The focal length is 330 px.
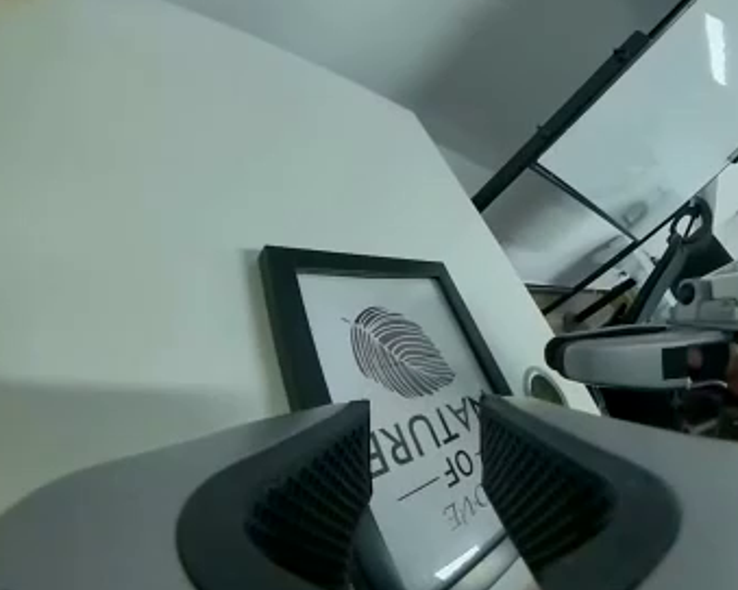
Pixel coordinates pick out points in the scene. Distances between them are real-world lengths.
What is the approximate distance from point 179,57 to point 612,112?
708 mm

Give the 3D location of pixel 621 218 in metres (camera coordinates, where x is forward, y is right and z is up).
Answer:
(0.921, 0.879, 0.245)

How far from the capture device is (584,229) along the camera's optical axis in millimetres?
1547

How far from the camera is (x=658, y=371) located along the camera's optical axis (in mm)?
151

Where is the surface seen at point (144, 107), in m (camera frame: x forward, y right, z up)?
(0.194, -0.166, 0.125)

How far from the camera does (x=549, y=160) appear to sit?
0.551 meters

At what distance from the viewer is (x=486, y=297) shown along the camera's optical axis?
30.7 centimetres

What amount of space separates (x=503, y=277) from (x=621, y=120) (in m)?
0.514

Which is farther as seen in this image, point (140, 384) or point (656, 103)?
point (656, 103)

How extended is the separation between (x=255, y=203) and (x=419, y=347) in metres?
0.142

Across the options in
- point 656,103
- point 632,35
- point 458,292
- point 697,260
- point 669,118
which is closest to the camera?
point 458,292

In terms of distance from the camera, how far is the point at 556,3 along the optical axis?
493 mm

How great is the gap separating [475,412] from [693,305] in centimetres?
17.8

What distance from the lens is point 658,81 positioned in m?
0.410

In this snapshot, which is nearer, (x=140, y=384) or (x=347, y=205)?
(x=140, y=384)

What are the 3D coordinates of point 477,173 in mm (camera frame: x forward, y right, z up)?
(956, 342, 387)

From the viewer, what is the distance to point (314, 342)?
0.164 metres

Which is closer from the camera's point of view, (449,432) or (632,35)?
(449,432)

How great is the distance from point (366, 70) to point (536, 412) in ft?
2.358

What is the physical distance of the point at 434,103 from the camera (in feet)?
2.297

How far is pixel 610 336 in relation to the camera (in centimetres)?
18.2

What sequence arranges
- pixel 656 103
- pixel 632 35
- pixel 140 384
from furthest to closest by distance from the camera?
pixel 656 103, pixel 632 35, pixel 140 384

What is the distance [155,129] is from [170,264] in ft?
0.365
